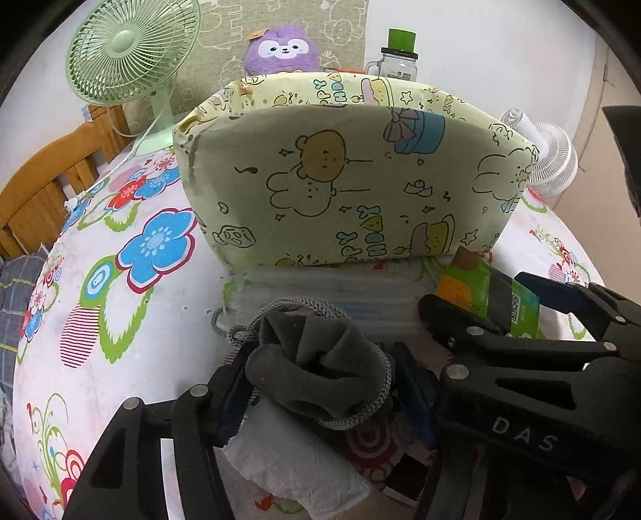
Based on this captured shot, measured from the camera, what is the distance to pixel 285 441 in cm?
8.9

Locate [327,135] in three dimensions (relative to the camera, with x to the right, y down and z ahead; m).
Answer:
(0.001, -0.053, 0.079)

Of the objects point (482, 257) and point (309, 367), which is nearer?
point (309, 367)

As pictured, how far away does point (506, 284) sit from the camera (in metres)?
0.120

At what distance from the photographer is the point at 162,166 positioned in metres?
0.253

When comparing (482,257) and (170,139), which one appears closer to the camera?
(482,257)

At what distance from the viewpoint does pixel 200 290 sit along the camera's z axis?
14.2cm

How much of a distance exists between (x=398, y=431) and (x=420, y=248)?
106 millimetres

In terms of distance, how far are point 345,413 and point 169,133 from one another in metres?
0.441

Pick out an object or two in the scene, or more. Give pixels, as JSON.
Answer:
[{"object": "clear plastic packet", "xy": [341, 296]}, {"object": "grey braided cord", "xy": [379, 401]}, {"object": "green desk fan", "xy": [128, 52]}, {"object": "wooden headboard", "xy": [44, 188]}]

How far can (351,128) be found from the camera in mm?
78

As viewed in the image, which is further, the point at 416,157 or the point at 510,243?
the point at 510,243

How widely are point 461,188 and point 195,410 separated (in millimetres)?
149

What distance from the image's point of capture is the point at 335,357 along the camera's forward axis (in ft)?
0.252

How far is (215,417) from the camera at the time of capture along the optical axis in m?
0.063

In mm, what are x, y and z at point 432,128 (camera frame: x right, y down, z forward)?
(45, -62, 80)

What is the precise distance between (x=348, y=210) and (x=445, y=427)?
0.098 meters

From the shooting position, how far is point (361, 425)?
0.331 feet
